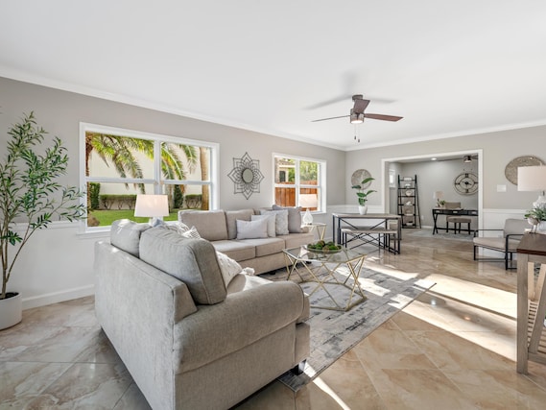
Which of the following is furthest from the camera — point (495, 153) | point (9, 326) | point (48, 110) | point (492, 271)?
point (495, 153)

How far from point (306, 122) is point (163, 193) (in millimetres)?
2691

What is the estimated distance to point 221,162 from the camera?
4.64 m

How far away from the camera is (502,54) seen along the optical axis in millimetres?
2611

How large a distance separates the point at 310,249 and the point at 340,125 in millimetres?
2936

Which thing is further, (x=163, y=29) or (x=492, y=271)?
(x=492, y=271)

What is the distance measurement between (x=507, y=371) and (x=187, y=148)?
4261mm

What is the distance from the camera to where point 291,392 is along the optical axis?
5.43 ft

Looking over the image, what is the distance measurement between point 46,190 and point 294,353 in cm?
304

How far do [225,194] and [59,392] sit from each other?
341 cm

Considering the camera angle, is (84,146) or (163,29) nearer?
(163,29)

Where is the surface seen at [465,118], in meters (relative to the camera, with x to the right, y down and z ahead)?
(3.21, -1.44, 4.83)

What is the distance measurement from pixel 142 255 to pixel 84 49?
199 cm

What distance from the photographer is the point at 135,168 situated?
3.77 meters

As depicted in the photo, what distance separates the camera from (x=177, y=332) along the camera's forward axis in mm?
1164

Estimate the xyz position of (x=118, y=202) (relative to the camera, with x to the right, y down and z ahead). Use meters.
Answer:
(-2.09, -0.04, 3.67)

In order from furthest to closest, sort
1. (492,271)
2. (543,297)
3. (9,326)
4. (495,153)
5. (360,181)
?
(360,181) > (495,153) > (492,271) > (9,326) > (543,297)

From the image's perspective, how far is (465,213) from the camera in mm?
8294

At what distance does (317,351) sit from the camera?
6.79 feet

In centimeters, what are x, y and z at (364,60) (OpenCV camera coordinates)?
(85, -136, 266)

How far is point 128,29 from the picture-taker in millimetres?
2106

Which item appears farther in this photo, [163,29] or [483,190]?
[483,190]

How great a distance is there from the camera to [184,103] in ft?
12.5
